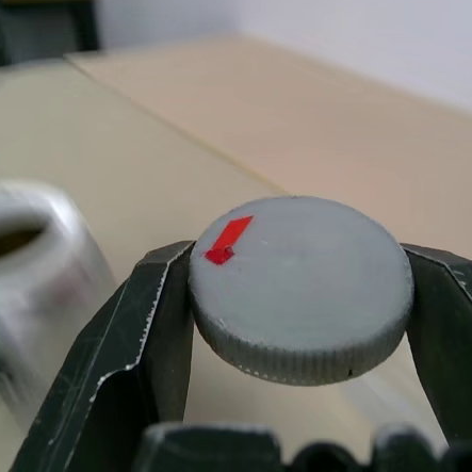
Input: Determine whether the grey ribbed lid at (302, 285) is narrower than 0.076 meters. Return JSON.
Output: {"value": true}
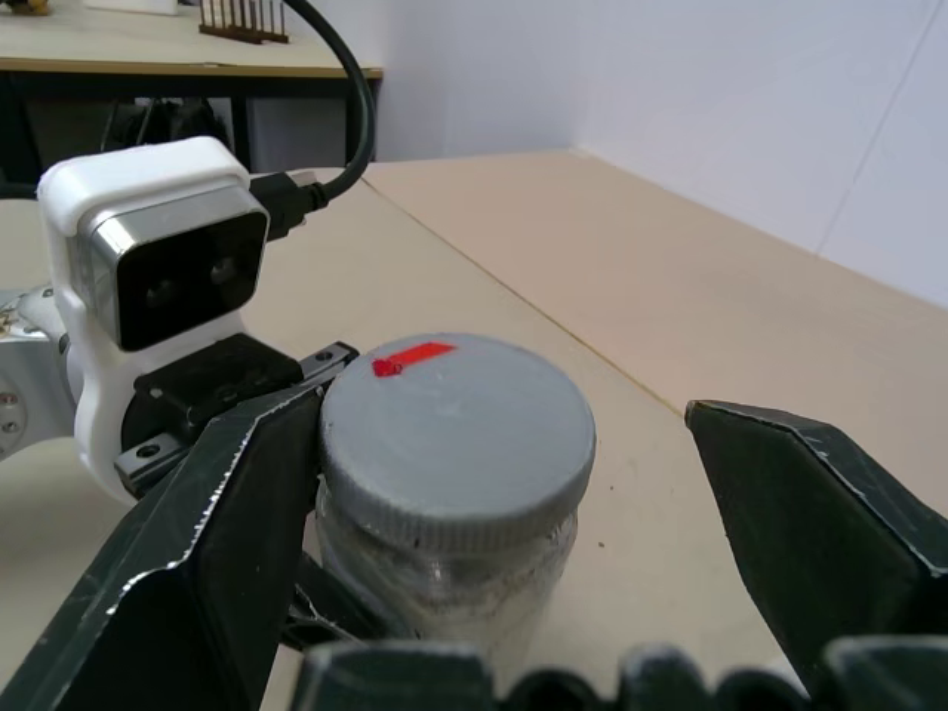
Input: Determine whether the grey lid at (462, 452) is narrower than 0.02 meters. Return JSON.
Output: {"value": false}
